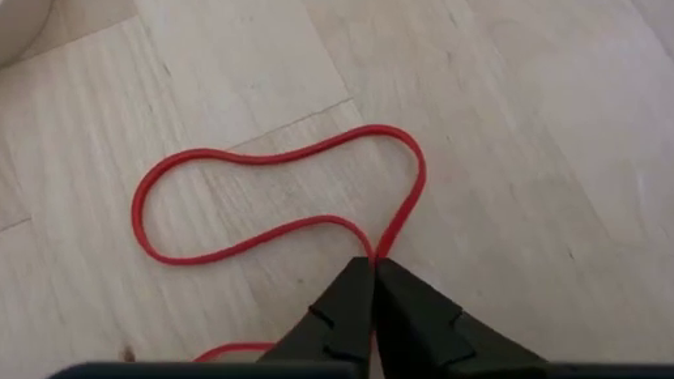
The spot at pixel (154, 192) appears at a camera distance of 10.0 cm.
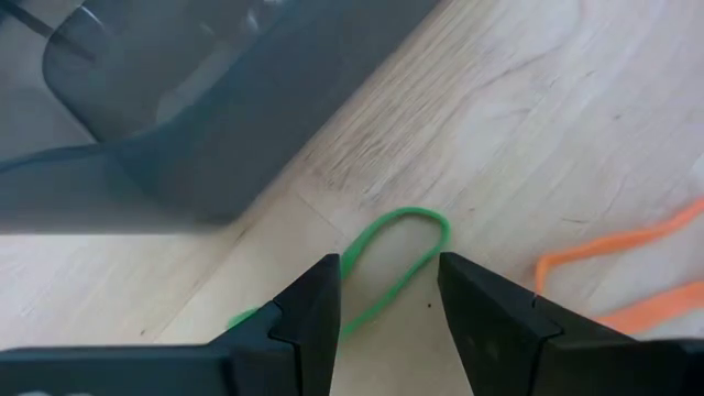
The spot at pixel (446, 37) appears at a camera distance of 12.8 cm.
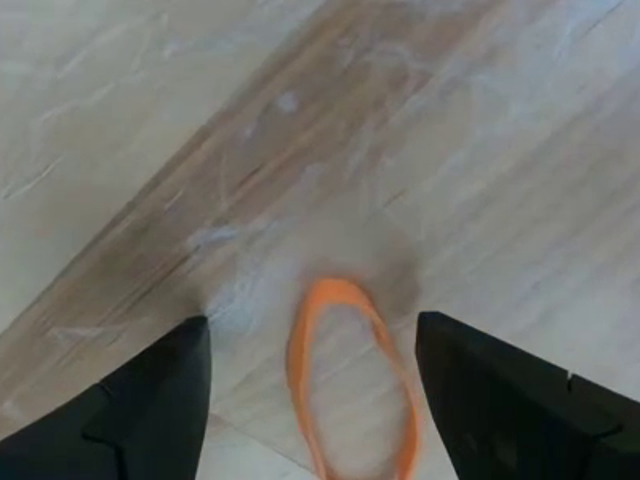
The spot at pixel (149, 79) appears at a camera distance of 8.1 cm.
